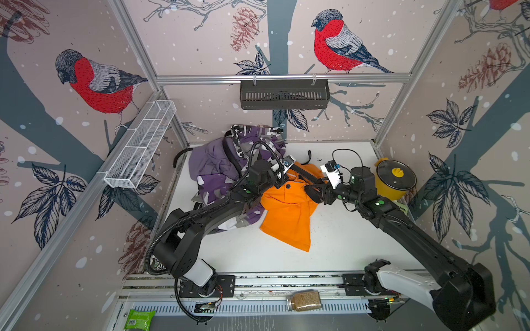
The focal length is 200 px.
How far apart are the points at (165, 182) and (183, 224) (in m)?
0.705
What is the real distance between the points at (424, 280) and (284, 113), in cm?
90.2
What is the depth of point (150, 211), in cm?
93.7
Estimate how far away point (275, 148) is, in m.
1.105
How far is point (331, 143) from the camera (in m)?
1.254
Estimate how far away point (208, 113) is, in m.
1.112
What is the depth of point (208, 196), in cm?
90.2
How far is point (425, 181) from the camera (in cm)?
86.2
